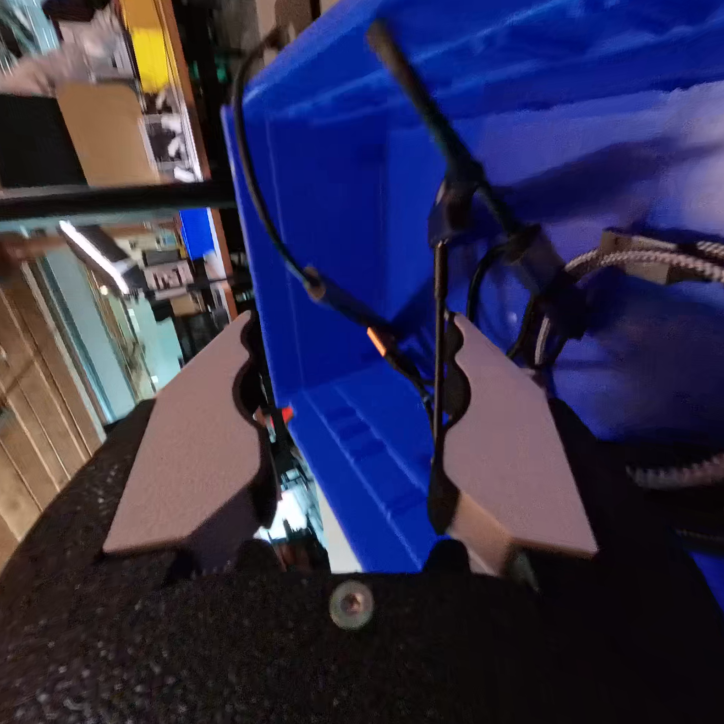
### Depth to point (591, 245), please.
Point (591, 245) sits about 144 millimeters away.

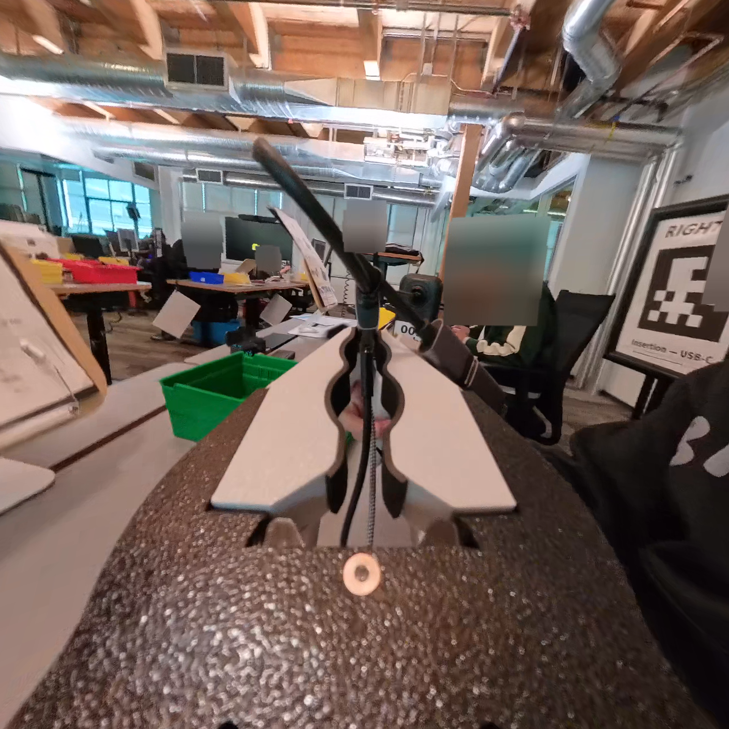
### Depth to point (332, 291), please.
Point (332, 291) sits about 1499 millimeters away.

